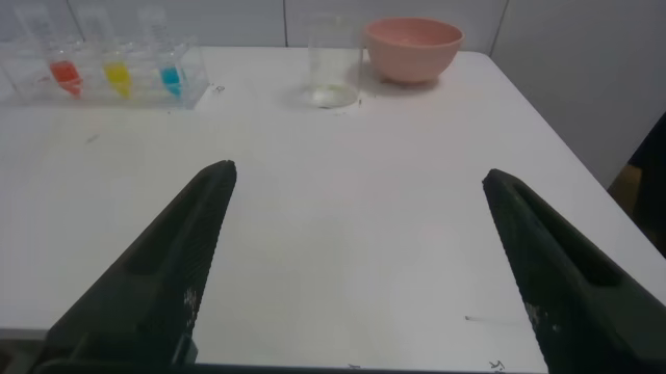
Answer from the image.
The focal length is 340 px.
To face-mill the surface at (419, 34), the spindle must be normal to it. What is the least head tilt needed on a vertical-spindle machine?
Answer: 63 degrees
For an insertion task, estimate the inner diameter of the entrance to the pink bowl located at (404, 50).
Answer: 14 centimetres
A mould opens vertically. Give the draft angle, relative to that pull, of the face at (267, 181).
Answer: 90 degrees
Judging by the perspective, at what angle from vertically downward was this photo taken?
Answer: 49 degrees
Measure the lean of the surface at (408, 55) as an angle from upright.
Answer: 18 degrees
